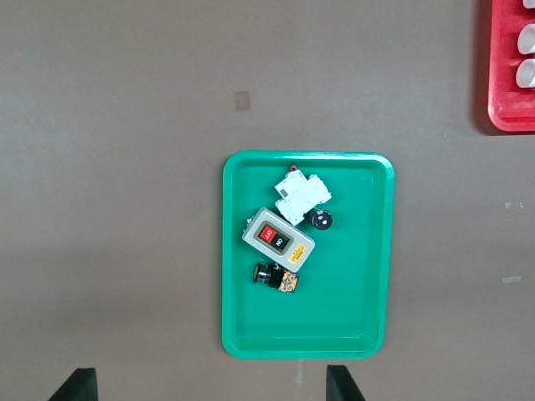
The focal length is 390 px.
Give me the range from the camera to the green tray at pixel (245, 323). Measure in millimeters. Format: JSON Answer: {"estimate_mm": 639}
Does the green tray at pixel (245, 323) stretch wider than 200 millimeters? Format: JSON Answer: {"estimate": true}
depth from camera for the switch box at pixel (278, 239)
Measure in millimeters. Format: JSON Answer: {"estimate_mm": 569}
